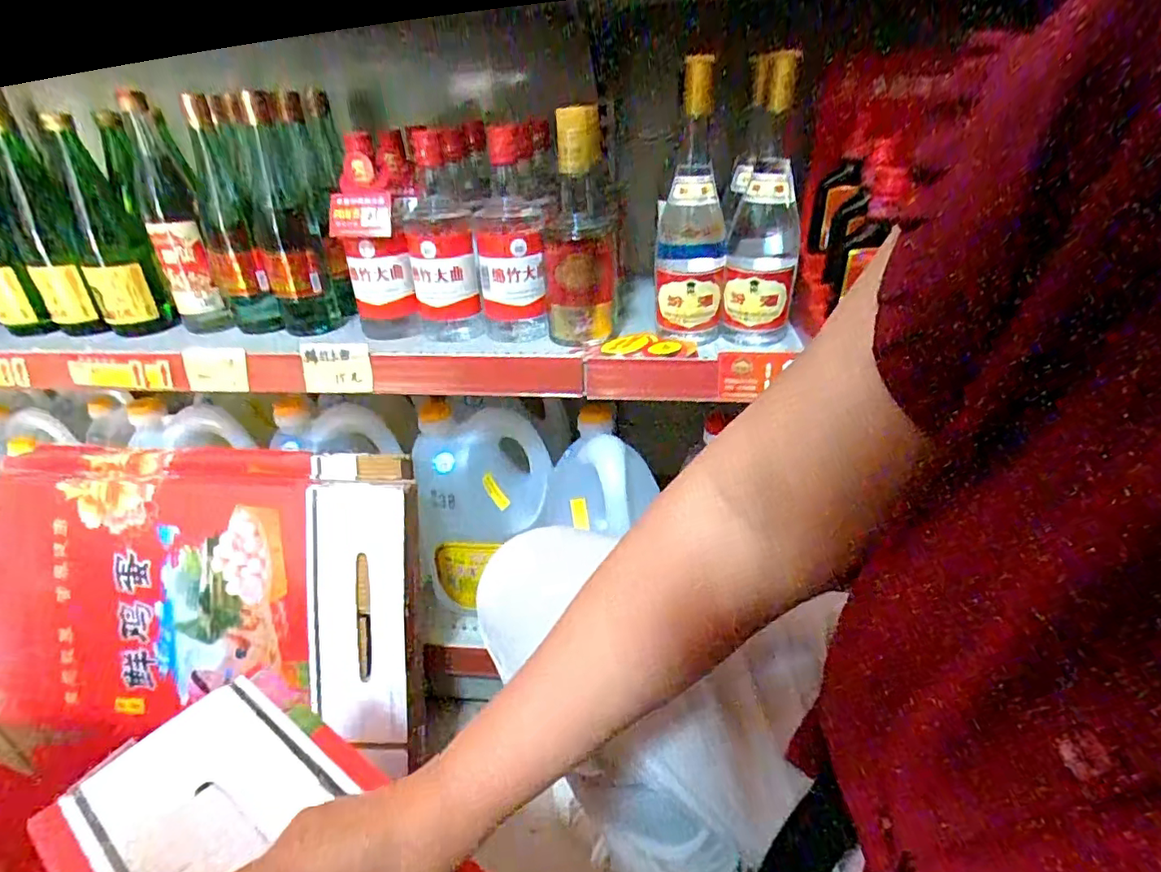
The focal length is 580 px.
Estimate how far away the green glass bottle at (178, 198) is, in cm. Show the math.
Edges: (133, 90), (206, 332)
Actual size ≈ 30.3 cm
Size in the image = √((206 - 133)² + (332 - 90)²) = 253 px
Depth = focal length × actual size / size in the image = 580 × 30.3 / 253 = 69.5 cm
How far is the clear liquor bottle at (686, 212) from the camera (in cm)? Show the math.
Edges: (690, 55), (690, 337)
Actual size ≈ 29.1 cm
Size in the image = 337 - 55 = 282 px
Depth = focal length × actual size / size in the image = 580 × 29.1 / 282 = 59.9 cm
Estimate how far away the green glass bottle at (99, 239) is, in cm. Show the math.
Edges: (58, 113), (146, 335)
Actual size ≈ 28.5 cm
Size in the image = √((146 - 58)² + (335 - 113)²) = 239 px
Depth = focal length × actual size / size in the image = 580 × 28.5 / 239 = 69.2 cm
